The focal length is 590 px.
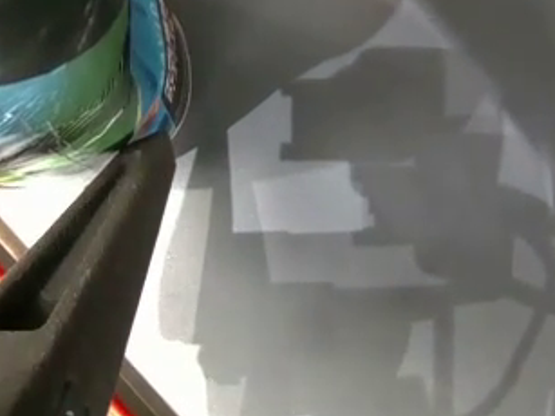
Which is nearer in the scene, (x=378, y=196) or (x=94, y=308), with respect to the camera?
(x=94, y=308)

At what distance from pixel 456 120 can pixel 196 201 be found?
0.089 meters

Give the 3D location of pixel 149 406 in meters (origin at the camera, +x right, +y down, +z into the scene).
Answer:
(-0.036, 0.057, 0.181)

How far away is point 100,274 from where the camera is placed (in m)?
0.093

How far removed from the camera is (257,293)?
181 millimetres

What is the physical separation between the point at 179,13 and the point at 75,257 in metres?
0.115

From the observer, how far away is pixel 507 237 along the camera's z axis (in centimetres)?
19.2

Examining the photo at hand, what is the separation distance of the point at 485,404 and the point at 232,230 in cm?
9.8

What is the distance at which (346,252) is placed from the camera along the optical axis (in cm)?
18.6

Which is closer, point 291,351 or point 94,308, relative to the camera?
point 94,308

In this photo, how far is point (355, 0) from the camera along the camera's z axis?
7.60 inches

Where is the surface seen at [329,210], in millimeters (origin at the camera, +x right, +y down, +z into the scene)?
(17, 1, 186)

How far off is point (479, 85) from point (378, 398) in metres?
0.109

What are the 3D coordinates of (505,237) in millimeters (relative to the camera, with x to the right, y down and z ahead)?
(77, 10, 192)

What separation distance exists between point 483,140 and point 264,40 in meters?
0.080

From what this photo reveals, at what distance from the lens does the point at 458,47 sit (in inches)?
7.70

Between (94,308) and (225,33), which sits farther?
(225,33)

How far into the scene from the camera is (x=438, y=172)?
19.1cm

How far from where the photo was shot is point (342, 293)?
0.184 metres

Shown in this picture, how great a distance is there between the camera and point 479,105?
0.195m

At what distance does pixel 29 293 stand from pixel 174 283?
0.302ft
